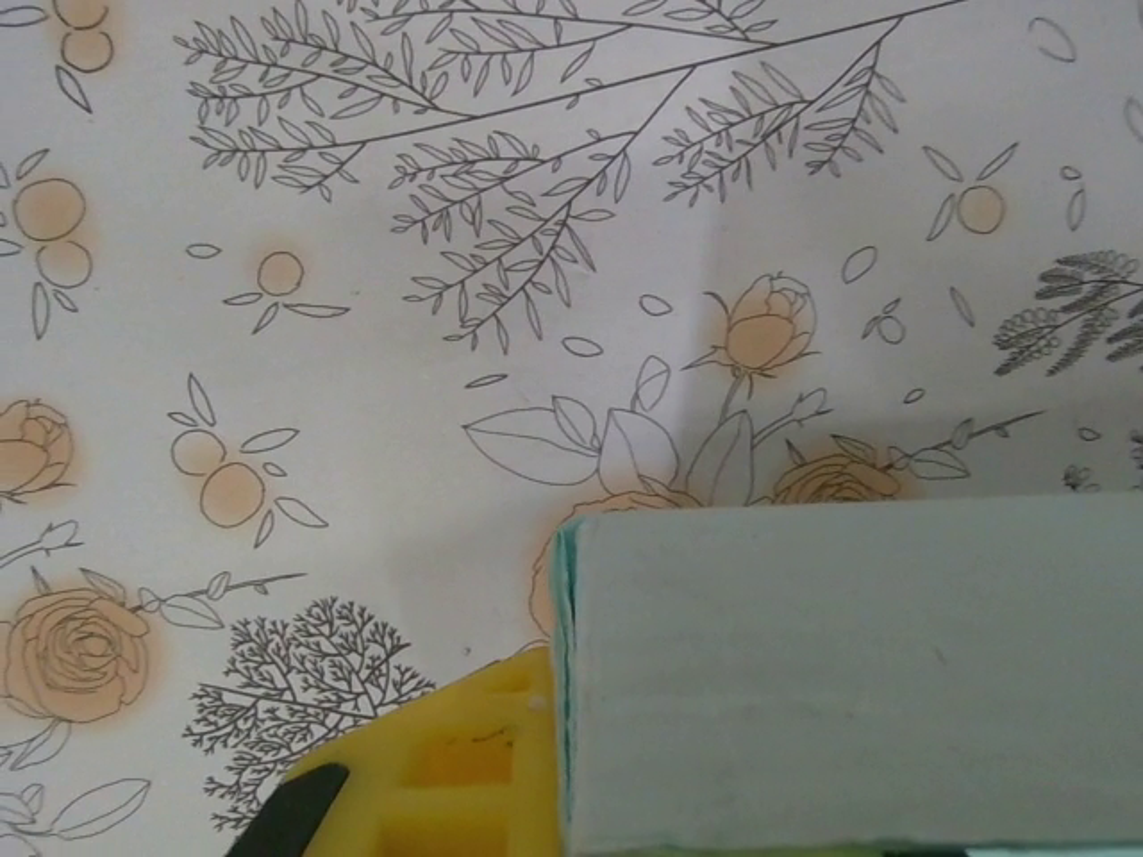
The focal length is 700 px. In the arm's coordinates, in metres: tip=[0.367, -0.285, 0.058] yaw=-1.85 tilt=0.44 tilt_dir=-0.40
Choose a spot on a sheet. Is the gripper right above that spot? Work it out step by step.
Sheet: pixel (383, 286)
Spot straight below the gripper: (591, 684)
Error right in the image ~ -0.035 m
Error up in the image ~ 0.061 m
Image right, in the arm's axes = (cos(yaw), sin(yaw)) = (cos(-1.85), sin(-1.85)) = (-0.276, -0.961)
Image up, in the arm's axes = (-sin(yaw), cos(yaw)) = (0.961, -0.276)
Move = error right * image right + error up * image up = -0.035 * (-0.276, -0.961) + 0.061 * (0.961, -0.276) = (0.068, 0.017) m
Goal = tip + move = (0.367, -0.285) + (0.068, 0.017) = (0.435, -0.268) m
Length of the move = sqrt(0.068**2 + 0.017**2) = 0.070 m
Lined up (within 0.02 m)? 0.070 >= 0.02, so no
